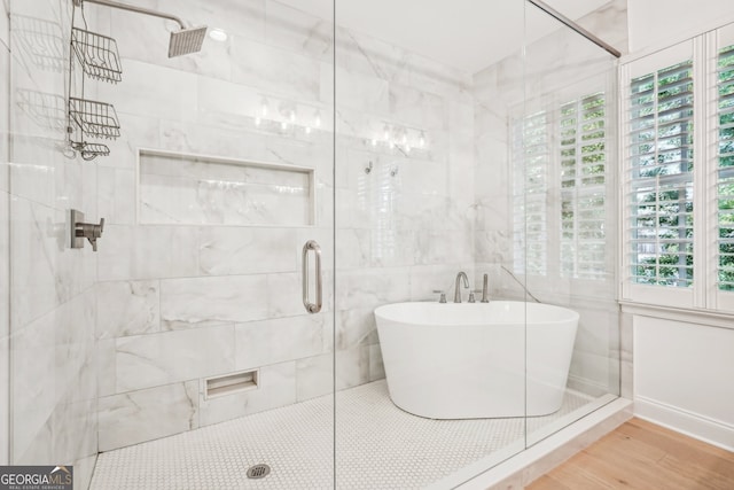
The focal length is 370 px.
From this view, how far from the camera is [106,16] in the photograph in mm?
1747

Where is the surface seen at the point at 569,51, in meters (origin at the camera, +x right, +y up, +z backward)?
(1.36, 1.31, -2.46)

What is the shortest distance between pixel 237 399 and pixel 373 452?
30.9 inches

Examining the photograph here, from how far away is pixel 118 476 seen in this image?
168 cm

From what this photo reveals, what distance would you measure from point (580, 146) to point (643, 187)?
495 mm

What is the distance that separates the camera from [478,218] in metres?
2.43

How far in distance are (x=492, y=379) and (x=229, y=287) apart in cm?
162

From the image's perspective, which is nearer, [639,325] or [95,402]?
[95,402]

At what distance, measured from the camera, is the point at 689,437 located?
7.25 feet

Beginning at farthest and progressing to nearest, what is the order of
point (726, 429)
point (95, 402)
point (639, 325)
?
1. point (639, 325)
2. point (726, 429)
3. point (95, 402)

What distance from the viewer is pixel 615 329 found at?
258cm

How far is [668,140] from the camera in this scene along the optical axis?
2.29m

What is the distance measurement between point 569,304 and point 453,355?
876 mm

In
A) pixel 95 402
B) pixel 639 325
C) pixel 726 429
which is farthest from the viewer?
pixel 639 325

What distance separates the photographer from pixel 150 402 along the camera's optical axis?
1837 millimetres

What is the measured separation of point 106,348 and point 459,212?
2.12 metres

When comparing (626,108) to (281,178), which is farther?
(626,108)

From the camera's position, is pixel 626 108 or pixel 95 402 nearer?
pixel 95 402

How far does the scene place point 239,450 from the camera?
1848 mm

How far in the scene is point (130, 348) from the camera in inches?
72.6

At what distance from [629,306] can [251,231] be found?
253 cm

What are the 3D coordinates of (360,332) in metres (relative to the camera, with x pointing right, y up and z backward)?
(-0.04, -0.50, -2.09)

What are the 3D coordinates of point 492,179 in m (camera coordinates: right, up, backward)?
(0.83, 0.43, -2.42)
